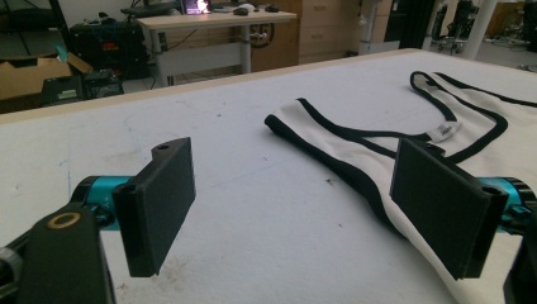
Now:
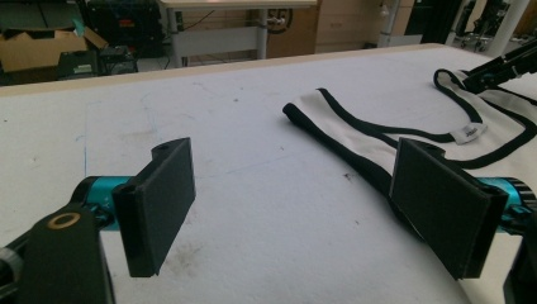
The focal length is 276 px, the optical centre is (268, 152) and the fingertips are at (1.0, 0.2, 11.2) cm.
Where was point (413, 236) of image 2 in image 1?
[396, 236]
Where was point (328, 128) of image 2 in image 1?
[309, 136]
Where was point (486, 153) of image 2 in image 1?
[461, 150]
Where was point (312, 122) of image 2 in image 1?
[293, 131]
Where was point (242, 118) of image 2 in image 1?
[225, 132]
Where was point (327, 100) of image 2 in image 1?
[307, 109]
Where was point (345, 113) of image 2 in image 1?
[325, 120]
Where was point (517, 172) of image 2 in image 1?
[490, 166]
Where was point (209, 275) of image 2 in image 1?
[196, 288]
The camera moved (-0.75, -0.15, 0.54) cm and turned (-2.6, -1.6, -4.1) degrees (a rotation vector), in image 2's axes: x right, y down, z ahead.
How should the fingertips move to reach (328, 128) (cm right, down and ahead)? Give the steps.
Match in image 1: (309, 136)
Lens distortion: small
Corrected for the turn = (309, 136) rotated by (2.6, 1.6, 4.1) degrees = (319, 127)
Disparity in x = 319 - 328 = -9 px, too small to triangulate
Depth: about 26.2 cm
Right of the camera = (x - centre x) * depth / focal length = (328 - 268) * 26.2 / 276 = 5.7 cm
Down from the camera = (y - centre y) * depth / focal length = (128 - 152) * 26.2 / 276 = -2.3 cm
Offset = (right, down, depth) - fingertips = (5.7, -2.3, 26.2) - (1.0, 0.2, 11.2) = (4.7, -2.5, 15.0) cm
Would the fingertips close on that exact spot? no
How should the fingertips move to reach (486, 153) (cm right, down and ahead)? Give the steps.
Match in image 1: (461, 150)
Lens distortion: small, but there's too little parallax to triangulate reliably
Depth: about 24.1 cm
Right of the camera: about 19.3 cm
Down from the camera: about 0.2 cm
Offset = (right, down, depth) - fingertips = (19.3, 0.2, 24.1) - (1.0, 0.2, 11.2) = (18.3, 0.0, 12.9) cm
Would the fingertips close on that exact spot? no
